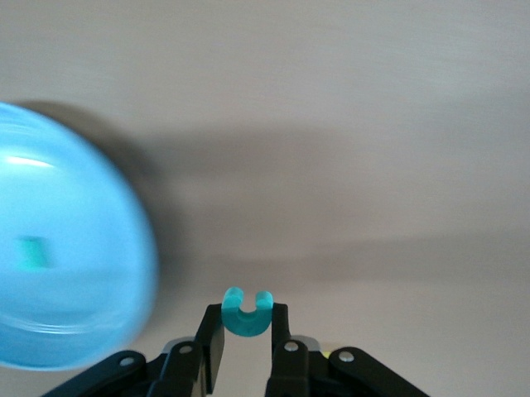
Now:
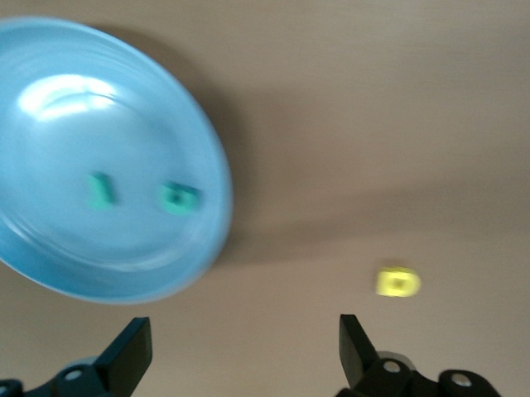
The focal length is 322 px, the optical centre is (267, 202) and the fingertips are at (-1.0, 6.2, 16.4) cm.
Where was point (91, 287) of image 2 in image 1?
[31, 354]
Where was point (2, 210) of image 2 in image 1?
out of view
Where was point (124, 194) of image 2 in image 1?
[59, 256]
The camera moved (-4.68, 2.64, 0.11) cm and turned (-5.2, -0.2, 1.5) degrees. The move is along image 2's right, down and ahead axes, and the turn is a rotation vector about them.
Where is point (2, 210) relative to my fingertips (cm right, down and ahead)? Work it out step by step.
In image 1: out of view, so can't triangulate
Depth ~ 23.8 cm
Right of the camera ~ -19.9 cm
Down from the camera ~ 0.6 cm
From the fingertips = (right, down, depth) - fingertips = (-19.9, 0.6, 23.8) - (-1.0, 6.2, 16.4) = (-18.9, -5.6, 7.4) cm
Would closing now pinch that exact spot? no
